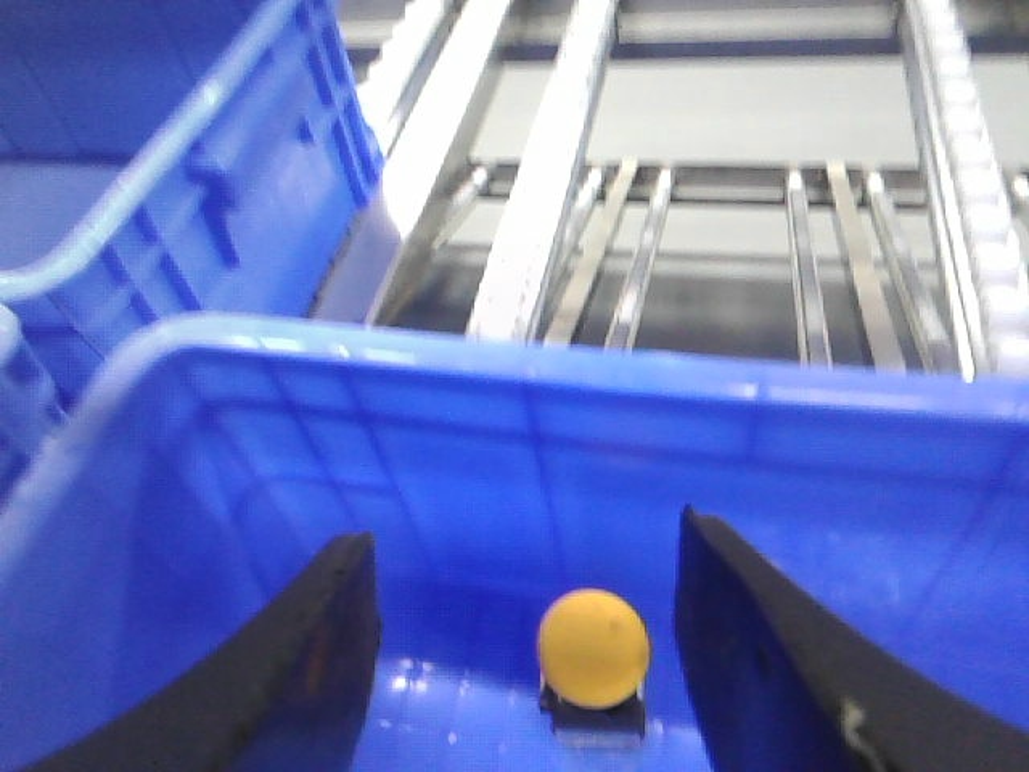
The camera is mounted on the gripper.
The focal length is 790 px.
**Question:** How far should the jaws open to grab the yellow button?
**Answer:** 3.7 cm

